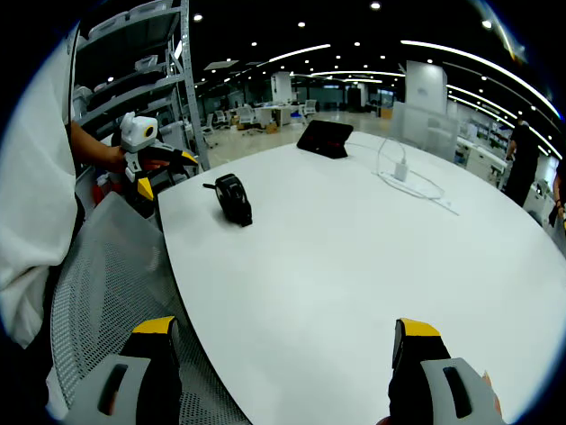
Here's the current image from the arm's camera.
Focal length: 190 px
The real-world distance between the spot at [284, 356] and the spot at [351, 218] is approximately 26.5 cm.
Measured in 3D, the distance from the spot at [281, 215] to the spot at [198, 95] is 614.2 cm.
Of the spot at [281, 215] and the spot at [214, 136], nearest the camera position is the spot at [281, 215].
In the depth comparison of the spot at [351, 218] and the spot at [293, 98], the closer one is the spot at [351, 218].
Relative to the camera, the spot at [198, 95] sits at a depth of 461.8 cm.
